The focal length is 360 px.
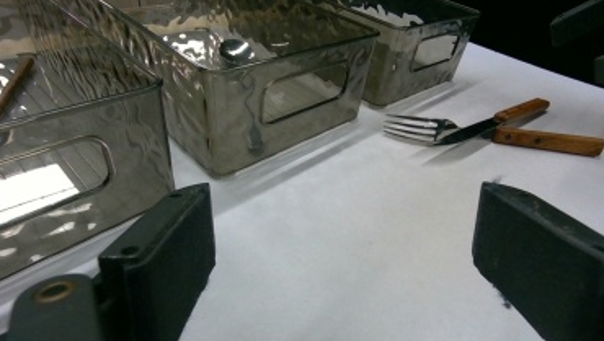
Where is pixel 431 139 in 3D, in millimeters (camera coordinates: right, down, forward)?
(113, -27, 304)

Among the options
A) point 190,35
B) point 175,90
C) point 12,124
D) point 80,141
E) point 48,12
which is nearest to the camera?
point 12,124

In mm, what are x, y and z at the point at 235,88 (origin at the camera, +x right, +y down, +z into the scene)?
(-37, -46, 202)

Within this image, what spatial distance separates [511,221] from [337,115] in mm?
219

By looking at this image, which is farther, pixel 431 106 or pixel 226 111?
pixel 431 106

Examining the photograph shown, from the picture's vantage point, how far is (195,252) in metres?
0.086

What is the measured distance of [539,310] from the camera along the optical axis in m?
0.073

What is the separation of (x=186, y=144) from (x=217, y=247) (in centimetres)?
8.5

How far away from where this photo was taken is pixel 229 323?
0.162 meters

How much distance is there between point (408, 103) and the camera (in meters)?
0.357

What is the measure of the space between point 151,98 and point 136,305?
0.129 meters

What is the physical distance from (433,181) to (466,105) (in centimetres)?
15.3

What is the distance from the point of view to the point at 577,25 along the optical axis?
29.8cm

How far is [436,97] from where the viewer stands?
1.233 ft

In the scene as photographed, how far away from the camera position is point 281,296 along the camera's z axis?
0.575 feet

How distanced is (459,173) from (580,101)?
0.265m

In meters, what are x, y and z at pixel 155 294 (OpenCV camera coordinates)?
(-0.027, 0.023, 0.067)

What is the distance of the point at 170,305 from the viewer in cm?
7.3

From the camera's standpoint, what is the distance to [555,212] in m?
0.075

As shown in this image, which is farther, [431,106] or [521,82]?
[521,82]

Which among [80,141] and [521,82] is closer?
[80,141]

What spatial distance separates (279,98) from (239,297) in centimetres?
19.5

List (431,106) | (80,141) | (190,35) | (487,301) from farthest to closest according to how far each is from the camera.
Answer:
(190,35) > (431,106) > (487,301) > (80,141)
